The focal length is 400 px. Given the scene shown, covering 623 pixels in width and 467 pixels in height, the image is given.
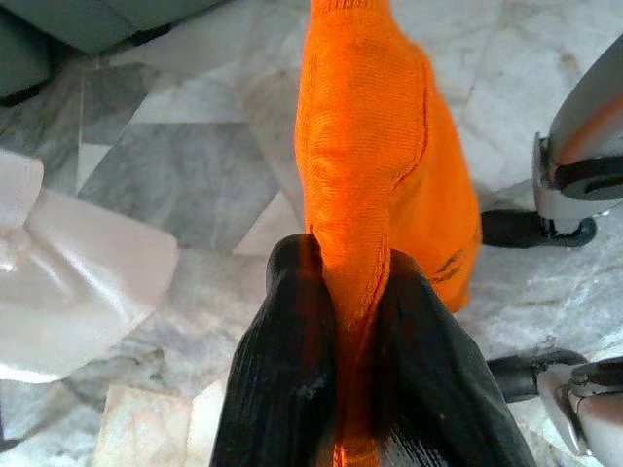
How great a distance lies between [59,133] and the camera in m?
1.045

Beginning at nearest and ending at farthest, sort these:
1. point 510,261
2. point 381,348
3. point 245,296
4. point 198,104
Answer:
point 381,348
point 510,261
point 245,296
point 198,104

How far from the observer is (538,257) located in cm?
68.6

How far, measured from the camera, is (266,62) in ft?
3.088

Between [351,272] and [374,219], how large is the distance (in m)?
0.011

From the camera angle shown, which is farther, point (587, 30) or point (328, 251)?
point (587, 30)

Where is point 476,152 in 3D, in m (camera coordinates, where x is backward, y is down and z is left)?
(-0.765, -0.157, -0.320)

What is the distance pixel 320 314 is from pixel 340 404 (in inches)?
0.72

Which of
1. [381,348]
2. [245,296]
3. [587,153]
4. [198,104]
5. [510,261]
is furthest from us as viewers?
[198,104]

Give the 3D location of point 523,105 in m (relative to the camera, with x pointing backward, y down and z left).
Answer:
(-0.768, -0.250, -0.415)

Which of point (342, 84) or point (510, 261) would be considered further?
point (510, 261)

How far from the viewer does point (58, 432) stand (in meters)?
0.869

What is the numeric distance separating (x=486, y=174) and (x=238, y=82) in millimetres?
604

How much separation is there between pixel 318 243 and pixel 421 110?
0.036 m

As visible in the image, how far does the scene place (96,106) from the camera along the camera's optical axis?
1.035 metres

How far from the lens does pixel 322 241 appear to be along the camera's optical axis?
0.247ft

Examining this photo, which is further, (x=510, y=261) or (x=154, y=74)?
(x=154, y=74)

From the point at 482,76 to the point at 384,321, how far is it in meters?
0.881

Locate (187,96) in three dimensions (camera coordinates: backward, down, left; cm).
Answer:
(-97.2, -33.7, 31.4)

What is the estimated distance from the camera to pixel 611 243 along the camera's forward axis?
661 millimetres

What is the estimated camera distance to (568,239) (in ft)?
2.142

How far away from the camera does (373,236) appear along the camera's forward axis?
73 millimetres

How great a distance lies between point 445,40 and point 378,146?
91.1 centimetres
